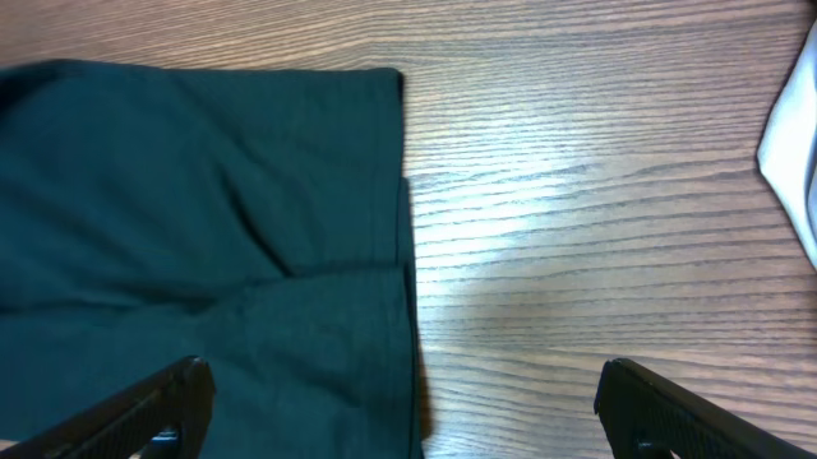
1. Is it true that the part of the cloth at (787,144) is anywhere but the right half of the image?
no
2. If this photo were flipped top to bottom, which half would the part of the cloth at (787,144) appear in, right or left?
right
